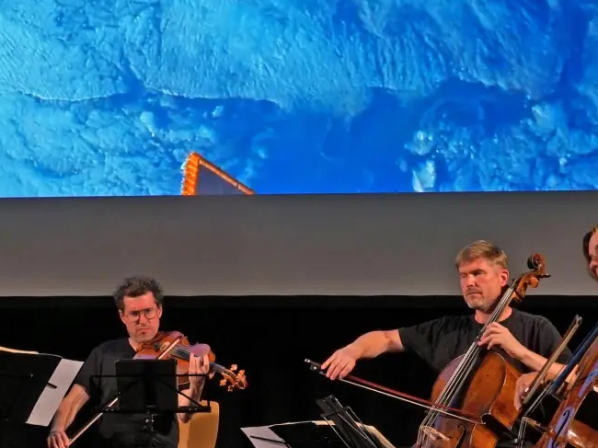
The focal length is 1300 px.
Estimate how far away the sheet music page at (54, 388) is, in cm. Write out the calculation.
Endpoints: (72, 359), (36, 425)
True span ≈ 26.7 cm
Apparent span = √((72 − 36)² + (425 − 359)²) = 75 px
Depth = focal length × true span ÷ apparent span = 1300 × 26.7 ÷ 75 = 462.8 cm
